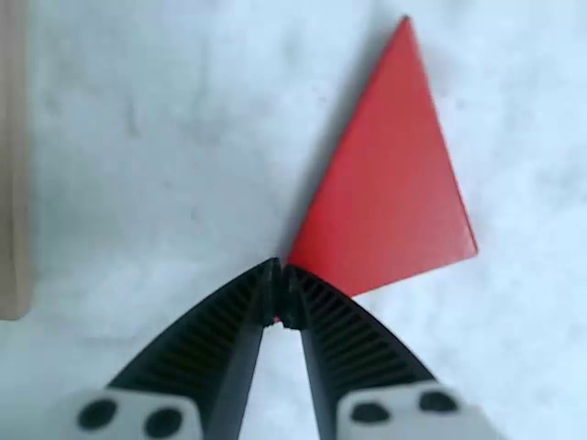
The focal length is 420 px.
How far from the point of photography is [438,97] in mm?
123

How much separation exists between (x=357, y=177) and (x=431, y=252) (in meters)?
0.036

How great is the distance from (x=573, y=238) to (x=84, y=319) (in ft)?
0.551

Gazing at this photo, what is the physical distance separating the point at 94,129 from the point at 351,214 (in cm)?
8.4

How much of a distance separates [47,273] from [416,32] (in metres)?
0.139

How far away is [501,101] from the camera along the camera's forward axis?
123 mm

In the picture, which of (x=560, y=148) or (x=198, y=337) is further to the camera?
(x=560, y=148)

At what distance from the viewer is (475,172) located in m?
0.130

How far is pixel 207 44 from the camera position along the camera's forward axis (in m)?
0.119

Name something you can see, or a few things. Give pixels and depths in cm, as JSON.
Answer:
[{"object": "red triangle", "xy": [390, 175], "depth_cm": 12.9}]

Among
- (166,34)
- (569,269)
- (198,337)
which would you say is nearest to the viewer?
(198,337)

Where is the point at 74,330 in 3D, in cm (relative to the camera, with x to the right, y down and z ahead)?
(-7.6, 4.1, 14.8)

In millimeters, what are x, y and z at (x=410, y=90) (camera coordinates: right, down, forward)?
(35, -36, 121)

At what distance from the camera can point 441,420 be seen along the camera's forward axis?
7.4 centimetres

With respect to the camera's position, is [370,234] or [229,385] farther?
[370,234]

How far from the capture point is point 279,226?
0.136 m

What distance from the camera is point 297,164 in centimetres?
13.0

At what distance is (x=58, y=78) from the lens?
122 millimetres
